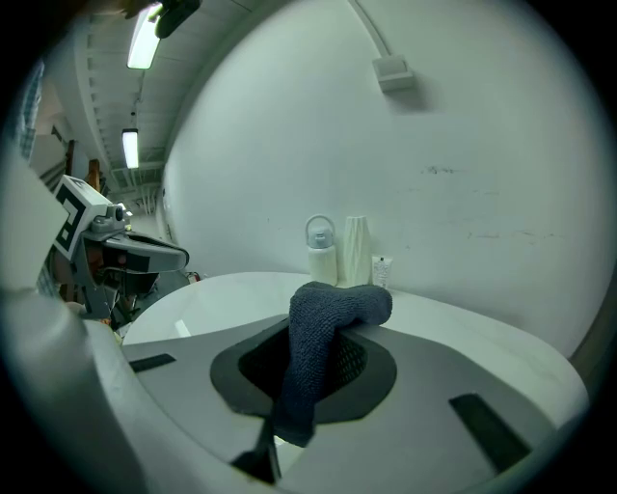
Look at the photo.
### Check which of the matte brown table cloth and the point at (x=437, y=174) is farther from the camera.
I can't find the matte brown table cloth in this picture.

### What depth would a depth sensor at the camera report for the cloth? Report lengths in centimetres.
approx. 7.2 cm

